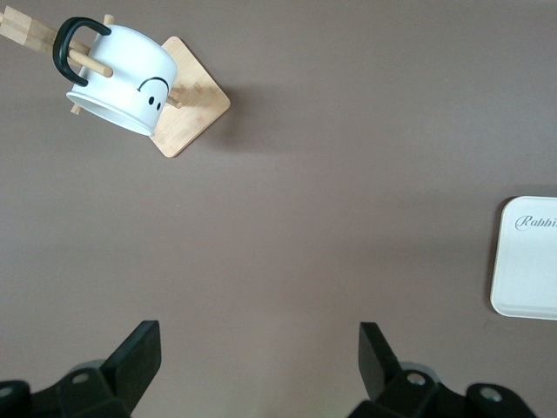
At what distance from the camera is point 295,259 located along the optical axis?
64.6 centimetres

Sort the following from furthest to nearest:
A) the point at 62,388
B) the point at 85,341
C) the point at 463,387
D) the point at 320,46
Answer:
the point at 85,341
the point at 463,387
the point at 320,46
the point at 62,388

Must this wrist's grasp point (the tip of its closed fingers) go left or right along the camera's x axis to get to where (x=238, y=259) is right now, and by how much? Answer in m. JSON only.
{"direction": "left", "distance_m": 0.074}

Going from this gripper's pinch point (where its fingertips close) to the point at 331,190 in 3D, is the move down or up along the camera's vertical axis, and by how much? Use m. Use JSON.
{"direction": "up", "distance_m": 0.103}

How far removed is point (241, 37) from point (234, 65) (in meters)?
0.051

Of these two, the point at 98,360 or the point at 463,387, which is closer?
the point at 463,387

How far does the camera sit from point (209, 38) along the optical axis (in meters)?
0.604

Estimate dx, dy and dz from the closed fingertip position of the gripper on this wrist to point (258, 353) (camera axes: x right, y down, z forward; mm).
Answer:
(-37, 222, 517)

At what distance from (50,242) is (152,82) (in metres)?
0.525

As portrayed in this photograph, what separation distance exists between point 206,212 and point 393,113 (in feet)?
1.272

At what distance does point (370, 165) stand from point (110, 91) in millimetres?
432

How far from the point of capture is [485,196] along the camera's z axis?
59.4cm

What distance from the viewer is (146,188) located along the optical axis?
0.656m

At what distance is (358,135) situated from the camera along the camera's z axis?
0.602 m

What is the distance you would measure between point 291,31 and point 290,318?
0.530 meters

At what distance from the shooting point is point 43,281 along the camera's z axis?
27.82 inches

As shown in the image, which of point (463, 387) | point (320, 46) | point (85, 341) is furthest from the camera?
point (85, 341)

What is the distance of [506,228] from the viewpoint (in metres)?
0.594

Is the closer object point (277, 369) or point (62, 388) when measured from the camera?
point (62, 388)

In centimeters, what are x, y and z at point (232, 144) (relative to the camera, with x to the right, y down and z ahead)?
(-9.0, -12.6, 62.7)

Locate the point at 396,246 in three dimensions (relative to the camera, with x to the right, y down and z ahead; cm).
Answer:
(21.3, 6.3, 62.3)

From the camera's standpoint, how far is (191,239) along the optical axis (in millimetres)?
661

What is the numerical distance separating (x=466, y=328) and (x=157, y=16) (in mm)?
813

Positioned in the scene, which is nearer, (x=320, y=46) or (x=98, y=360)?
(x=320, y=46)

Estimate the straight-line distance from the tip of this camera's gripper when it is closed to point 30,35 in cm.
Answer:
33.7

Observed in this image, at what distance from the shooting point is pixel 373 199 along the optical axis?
615 millimetres

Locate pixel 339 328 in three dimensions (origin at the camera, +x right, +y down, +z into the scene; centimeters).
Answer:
(11.4, 22.6, 65.6)
